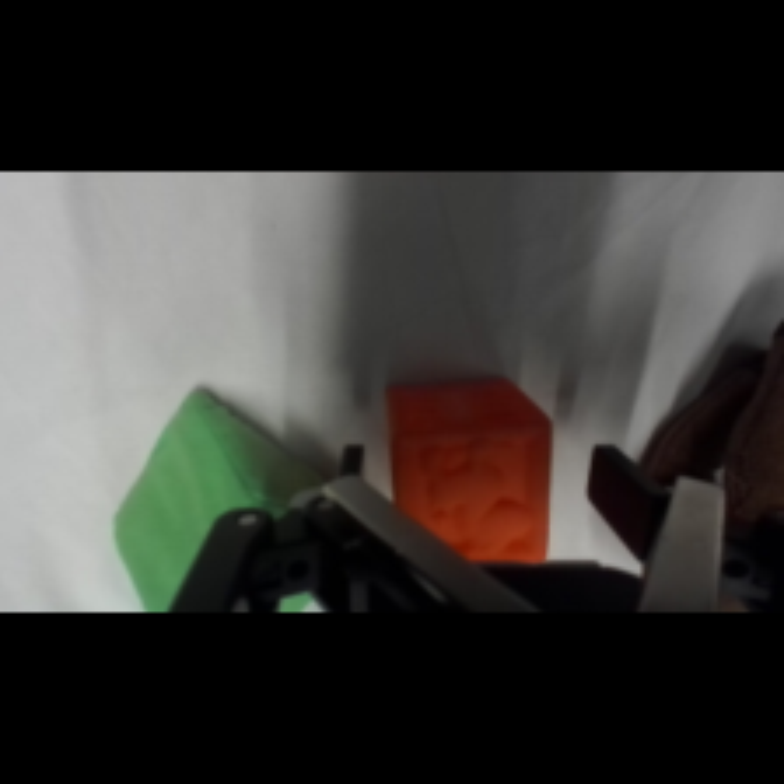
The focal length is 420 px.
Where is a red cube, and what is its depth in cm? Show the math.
Location: (470, 470)
Opposite edges: (393, 470), (547, 470)
Apparent size = 547 - 393 = 154 px
True size ~ 5.4 cm
Distance = focal length * true size / apparent size = 420 * 5.4 / 154 = 14.7 cm
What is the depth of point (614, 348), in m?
0.188
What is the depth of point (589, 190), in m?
0.169
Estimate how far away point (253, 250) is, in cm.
17.1
